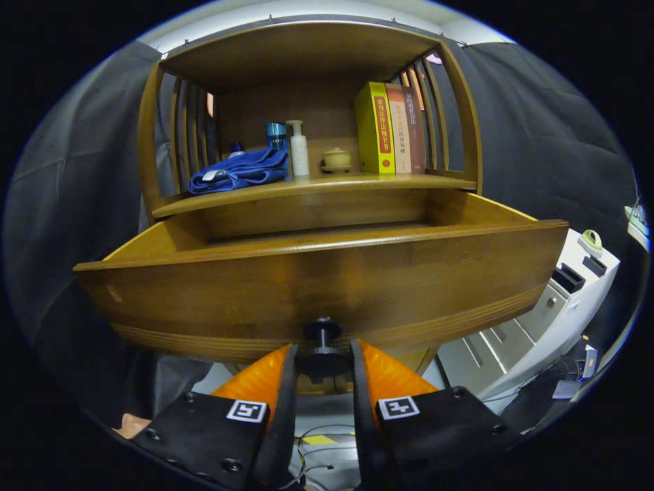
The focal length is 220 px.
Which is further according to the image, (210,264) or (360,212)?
(360,212)

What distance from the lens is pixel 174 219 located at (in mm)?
316

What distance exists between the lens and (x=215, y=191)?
38.2cm

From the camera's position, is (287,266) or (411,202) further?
(411,202)

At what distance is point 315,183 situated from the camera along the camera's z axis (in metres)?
0.314

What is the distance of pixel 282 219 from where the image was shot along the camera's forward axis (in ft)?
1.484

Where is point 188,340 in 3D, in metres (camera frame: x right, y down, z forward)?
(-0.128, 0.101, 0.154)

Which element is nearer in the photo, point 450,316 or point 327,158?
point 450,316

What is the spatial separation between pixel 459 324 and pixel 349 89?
738mm

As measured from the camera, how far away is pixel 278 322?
148 millimetres

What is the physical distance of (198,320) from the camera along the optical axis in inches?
5.73

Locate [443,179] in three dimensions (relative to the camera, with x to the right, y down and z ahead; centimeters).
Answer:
(20.7, -13.6, 33.3)

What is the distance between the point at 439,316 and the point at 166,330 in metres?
0.248

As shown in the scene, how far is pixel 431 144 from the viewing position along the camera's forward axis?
1.346 feet

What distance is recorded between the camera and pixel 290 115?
1.810 ft

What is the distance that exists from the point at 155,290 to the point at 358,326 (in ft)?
0.546

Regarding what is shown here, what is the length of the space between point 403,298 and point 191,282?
0.495 feet

